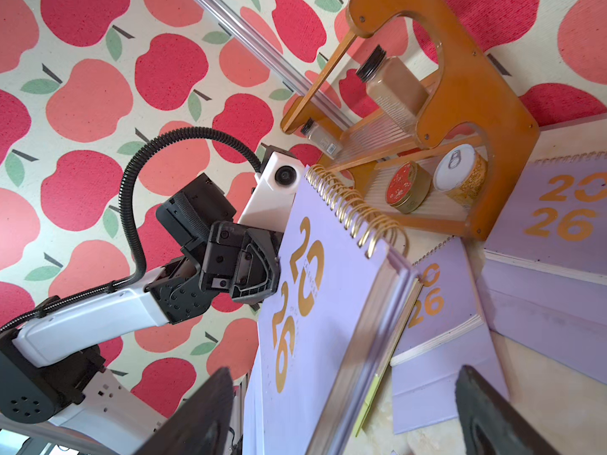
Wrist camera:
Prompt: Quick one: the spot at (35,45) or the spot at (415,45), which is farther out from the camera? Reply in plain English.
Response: It's the spot at (35,45).

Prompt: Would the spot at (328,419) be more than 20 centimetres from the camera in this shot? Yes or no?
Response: no

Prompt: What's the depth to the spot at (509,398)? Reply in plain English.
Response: The spot at (509,398) sits about 24.0 centimetres away.

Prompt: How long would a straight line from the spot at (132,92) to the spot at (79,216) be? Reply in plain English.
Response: That's roughly 30.5 centimetres.

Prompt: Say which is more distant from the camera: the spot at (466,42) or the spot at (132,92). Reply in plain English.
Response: The spot at (132,92) is farther.

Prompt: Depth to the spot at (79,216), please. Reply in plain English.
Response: Estimated at 75.9 centimetres.

